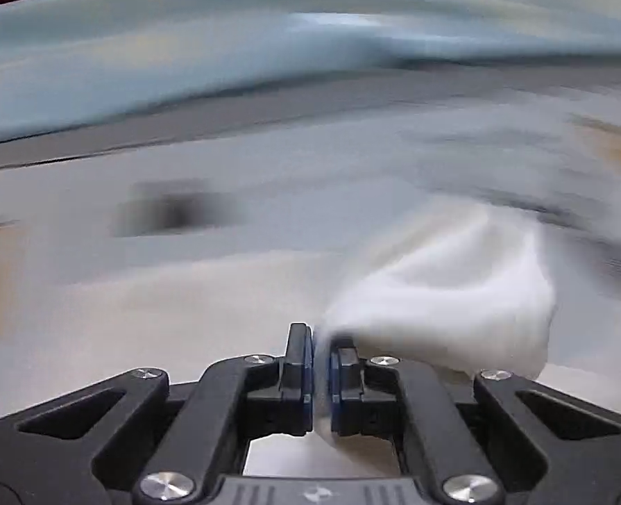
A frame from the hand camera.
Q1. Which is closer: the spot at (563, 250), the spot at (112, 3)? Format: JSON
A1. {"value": "spot at (563, 250)"}

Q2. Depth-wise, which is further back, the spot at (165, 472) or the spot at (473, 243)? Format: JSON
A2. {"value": "spot at (473, 243)"}

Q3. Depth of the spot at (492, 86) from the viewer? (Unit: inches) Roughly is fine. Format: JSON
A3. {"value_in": 22}

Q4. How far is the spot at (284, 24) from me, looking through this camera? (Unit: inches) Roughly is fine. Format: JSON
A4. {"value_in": 22}

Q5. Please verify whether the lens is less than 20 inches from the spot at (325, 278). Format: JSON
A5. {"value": true}

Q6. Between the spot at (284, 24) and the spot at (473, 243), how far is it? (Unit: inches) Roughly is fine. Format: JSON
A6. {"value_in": 19}

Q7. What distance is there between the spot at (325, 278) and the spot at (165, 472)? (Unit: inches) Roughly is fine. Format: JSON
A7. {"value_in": 11}

